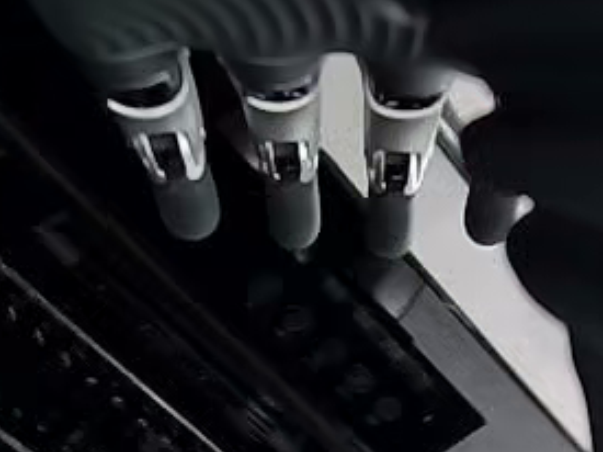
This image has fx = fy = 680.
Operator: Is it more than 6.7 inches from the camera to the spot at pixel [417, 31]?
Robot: Nope
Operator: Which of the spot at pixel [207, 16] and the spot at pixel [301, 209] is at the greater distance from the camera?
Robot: spot at pixel [301, 209]
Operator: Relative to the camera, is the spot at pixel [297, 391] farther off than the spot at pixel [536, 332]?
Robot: Yep
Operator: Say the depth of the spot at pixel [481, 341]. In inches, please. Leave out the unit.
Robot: 12.8
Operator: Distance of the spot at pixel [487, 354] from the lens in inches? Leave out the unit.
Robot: 13.2
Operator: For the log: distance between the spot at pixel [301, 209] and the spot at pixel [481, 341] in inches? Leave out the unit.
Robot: 6.8
